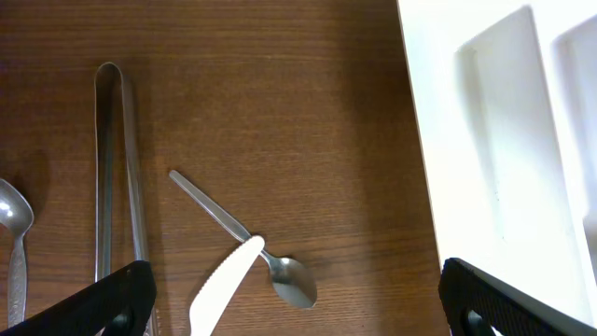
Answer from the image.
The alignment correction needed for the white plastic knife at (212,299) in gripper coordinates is 0.062 m left and 0.107 m down.
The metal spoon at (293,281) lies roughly 0.125 m from the fingertips.
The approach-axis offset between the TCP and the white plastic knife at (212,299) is 0.083 m.
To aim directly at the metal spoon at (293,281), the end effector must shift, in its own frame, down.
